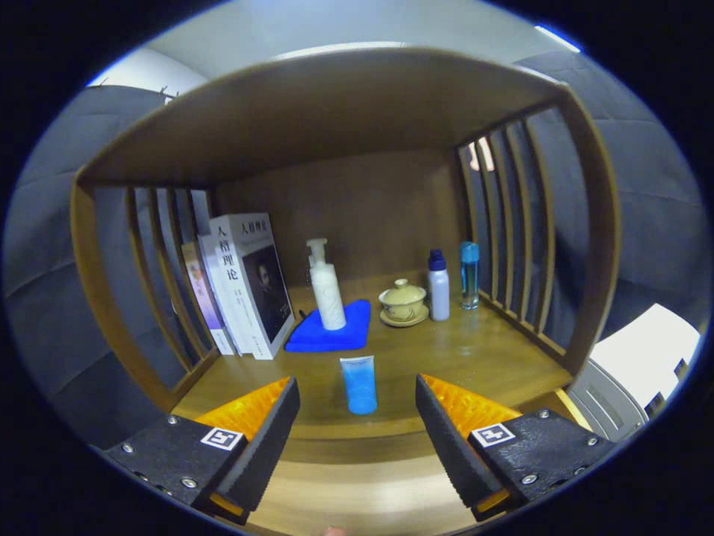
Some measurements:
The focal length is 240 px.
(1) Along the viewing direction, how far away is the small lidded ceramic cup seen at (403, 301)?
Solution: I'd estimate 38.4 cm.
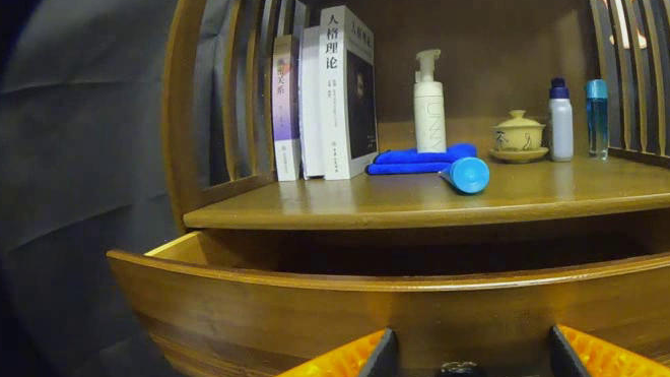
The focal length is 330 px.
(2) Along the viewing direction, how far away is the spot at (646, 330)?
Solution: I'd estimate 9.4 cm.
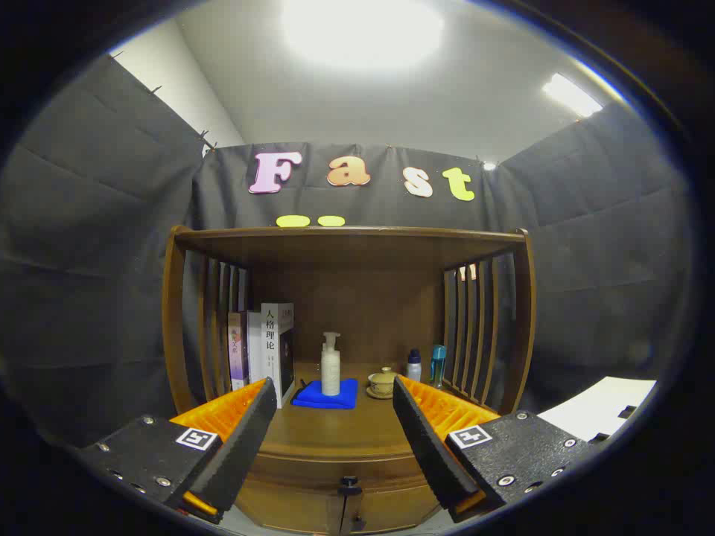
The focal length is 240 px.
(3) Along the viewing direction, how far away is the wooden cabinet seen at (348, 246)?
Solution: I'd estimate 37.2 cm.
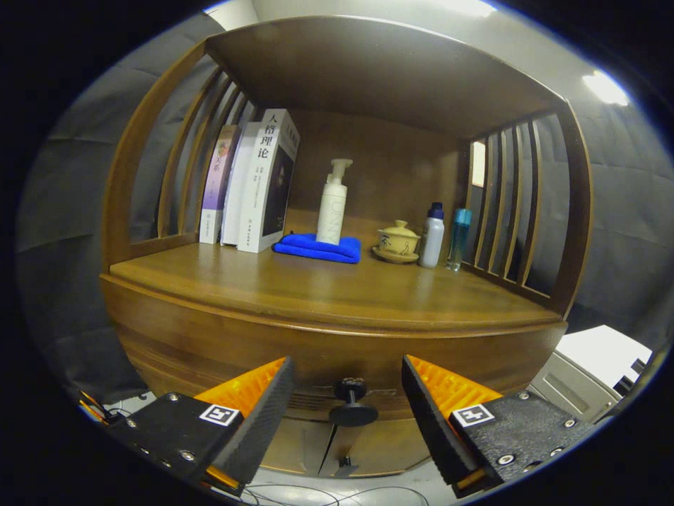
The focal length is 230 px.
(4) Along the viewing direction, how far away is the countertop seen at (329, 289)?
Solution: I'd estimate 22.4 cm.
